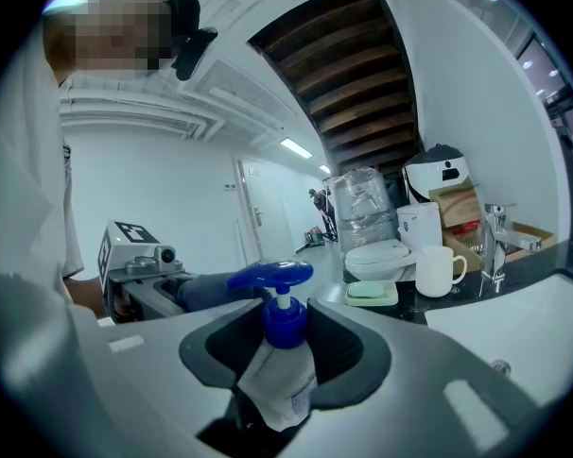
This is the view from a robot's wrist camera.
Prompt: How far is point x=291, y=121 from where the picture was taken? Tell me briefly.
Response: From the lens, point x=291, y=121 is about 210.2 cm away.

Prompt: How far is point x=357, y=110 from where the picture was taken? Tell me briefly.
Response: From the lens, point x=357, y=110 is about 125.3 cm away.

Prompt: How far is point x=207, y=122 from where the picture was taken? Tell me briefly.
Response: From the lens, point x=207, y=122 is about 151.6 cm away.

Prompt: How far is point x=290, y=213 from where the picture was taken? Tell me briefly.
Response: From the lens, point x=290, y=213 is about 312.0 cm away.

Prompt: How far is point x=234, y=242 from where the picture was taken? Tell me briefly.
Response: From the lens, point x=234, y=242 is about 193.0 cm away.

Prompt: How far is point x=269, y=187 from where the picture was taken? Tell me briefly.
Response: From the lens, point x=269, y=187 is about 268.3 cm away.

